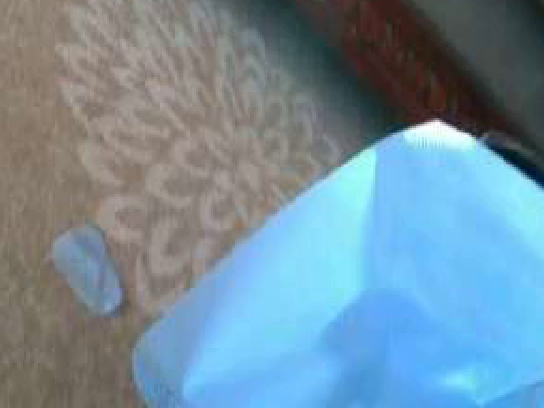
Which is closer: pixel x=392, y=407, pixel x=23, y=155?
a. pixel x=392, y=407
b. pixel x=23, y=155
a
Say which is more distant from the camera: pixel x=347, y=126 or pixel x=200, y=190.
a. pixel x=200, y=190
b. pixel x=347, y=126
b
Between pixel x=17, y=313 and pixel x=194, y=247, which is at greater depth?
a. pixel x=194, y=247
b. pixel x=17, y=313
a
How far away does pixel x=283, y=345 sit from the point where this was shot?
a. 8.7 centimetres
b. 12.6 centimetres
c. 18.5 centimetres
c
Between pixel x=200, y=190 and pixel x=347, y=126, how far is it?
a. 66.8 centimetres
b. 18.7 centimetres
c. 35.3 centimetres
c
Q: distance between pixel x=392, y=407 and pixel x=23, y=155?
a. 33.7 centimetres
b. 15.9 centimetres
a
how far is it pixel x=17, y=313 to pixel x=194, y=247
a. 18.8 centimetres
b. 40.1 centimetres
c. 85.5 centimetres
d. 8.8 centimetres
a
